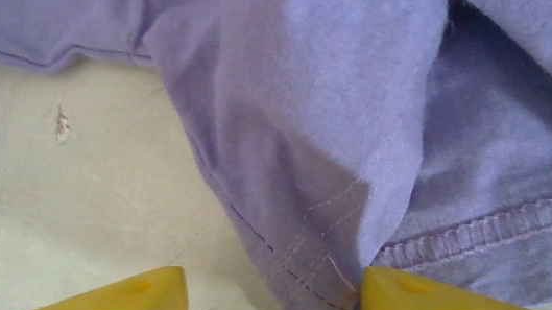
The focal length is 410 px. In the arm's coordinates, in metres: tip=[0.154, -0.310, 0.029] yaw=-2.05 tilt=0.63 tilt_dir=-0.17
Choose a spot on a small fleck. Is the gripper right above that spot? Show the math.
Small fleck: at (64, 124)
Where the gripper would land: (274, 288)
Gap right in the picture: about -0.070 m
Gap up in the picture: about 0.043 m
Picture right, in the arm's axes = (cos(yaw), sin(yaw)) = (cos(-2.05), sin(-2.05)) = (-0.461, -0.887)
Picture up, in the arm's axes = (-sin(yaw), cos(yaw)) = (0.887, -0.461)
Move = gap right * picture right + gap up * picture up = -0.070 * (-0.461, -0.887) + 0.043 * (0.887, -0.461) = (0.070, 0.042) m
Goal = tip + move = (0.154, -0.310) + (0.070, 0.042) = (0.224, -0.268) m
Distance to move = sqrt(0.070^2 + 0.042^2) = 0.082 m
Lined up (within 0.02 m)? 0.082 >= 0.02, so no
